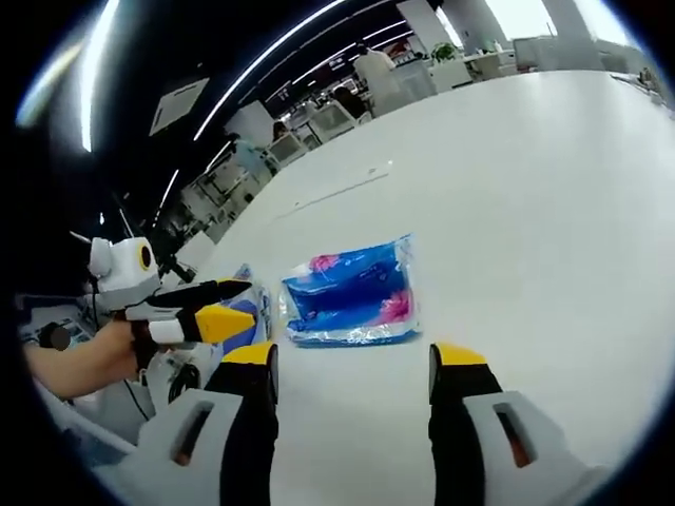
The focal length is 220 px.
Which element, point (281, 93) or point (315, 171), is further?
point (281, 93)

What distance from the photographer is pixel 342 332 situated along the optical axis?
0.183 metres

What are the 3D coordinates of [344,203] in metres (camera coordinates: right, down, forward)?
(-0.008, -0.071, 0.370)

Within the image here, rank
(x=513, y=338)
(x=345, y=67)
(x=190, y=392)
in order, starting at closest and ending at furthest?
(x=190, y=392) → (x=513, y=338) → (x=345, y=67)

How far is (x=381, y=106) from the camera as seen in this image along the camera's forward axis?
4.271 ft

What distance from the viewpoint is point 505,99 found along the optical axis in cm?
34.7

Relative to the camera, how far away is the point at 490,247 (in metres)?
0.160

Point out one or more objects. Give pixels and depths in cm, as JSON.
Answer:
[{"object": "blue tissue pack", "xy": [353, 296], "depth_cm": 19.2}]

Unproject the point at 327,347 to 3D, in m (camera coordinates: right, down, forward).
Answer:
(-0.019, 0.090, 0.183)

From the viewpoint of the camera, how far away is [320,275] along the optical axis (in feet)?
0.801

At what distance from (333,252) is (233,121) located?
5.750 metres

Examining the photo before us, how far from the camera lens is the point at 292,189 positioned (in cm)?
65.1

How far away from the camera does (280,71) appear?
162.68 inches

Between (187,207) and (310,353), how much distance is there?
5560 mm

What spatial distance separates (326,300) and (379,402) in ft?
0.347

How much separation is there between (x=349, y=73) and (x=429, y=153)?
3262 mm

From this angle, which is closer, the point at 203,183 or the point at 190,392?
the point at 190,392

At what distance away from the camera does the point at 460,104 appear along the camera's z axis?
1.482 feet
